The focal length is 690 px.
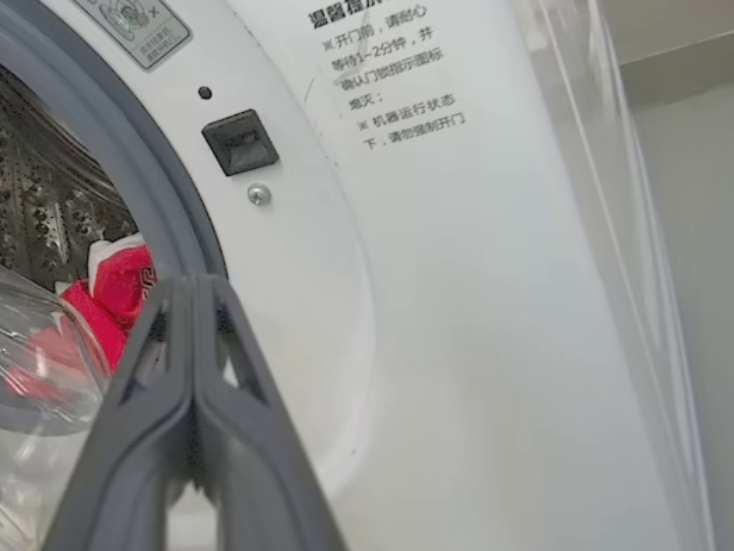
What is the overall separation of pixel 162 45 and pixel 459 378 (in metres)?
0.156

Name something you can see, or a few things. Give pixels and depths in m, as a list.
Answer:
- washing machine (396, 273): 0.237 m

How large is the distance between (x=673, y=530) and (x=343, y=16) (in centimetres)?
23.1

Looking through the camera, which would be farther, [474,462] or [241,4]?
[474,462]

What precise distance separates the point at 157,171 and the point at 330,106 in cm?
8.3

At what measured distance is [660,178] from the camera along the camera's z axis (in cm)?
90.1

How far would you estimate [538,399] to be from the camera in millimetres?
263

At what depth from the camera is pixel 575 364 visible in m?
0.249

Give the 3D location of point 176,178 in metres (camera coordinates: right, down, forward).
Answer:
(-0.071, -0.037, 0.252)

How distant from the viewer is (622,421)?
263 mm

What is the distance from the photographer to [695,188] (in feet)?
2.851

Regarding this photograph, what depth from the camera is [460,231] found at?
221 mm

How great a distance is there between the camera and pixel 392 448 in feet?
0.985

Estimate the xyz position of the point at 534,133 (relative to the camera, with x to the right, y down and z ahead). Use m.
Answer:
(0.042, -0.038, 0.197)

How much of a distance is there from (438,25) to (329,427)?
0.650 ft

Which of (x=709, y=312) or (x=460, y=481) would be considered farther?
(x=709, y=312)

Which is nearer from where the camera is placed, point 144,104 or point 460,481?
point 144,104

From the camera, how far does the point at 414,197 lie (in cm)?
21.6
